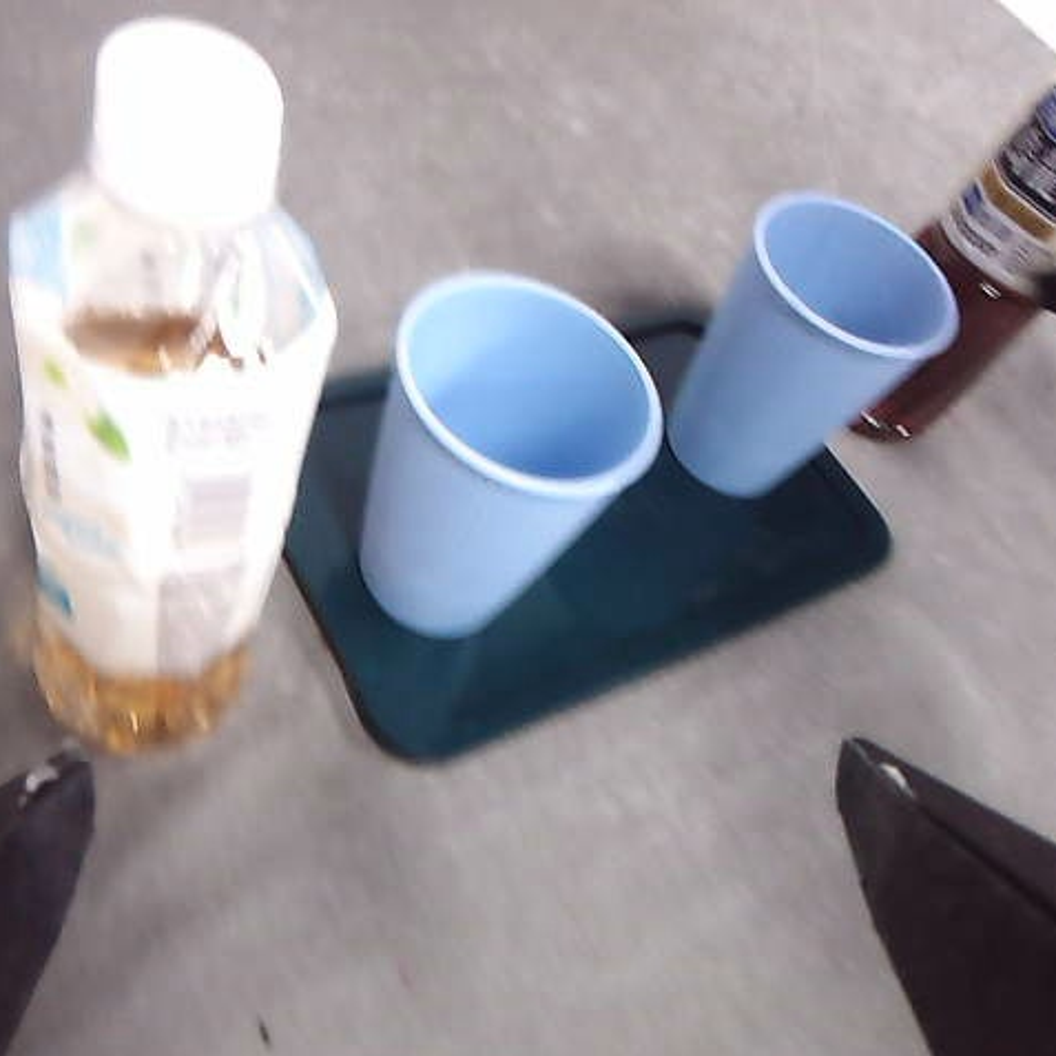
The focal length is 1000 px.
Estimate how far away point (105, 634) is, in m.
0.26
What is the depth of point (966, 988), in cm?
9.5
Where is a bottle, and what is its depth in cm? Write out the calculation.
Location: (173, 308)
Opposite edges: (23, 391), (321, 376)
Size in pixels = sqrt((321 - 23)^2 + (391 - 376)^2) = 298 px
True size ≈ 5.8 cm
Depth = focal length * true size / size in pixels = 1000 * 5.8 / 298 = 19.5 cm
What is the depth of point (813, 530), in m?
0.46
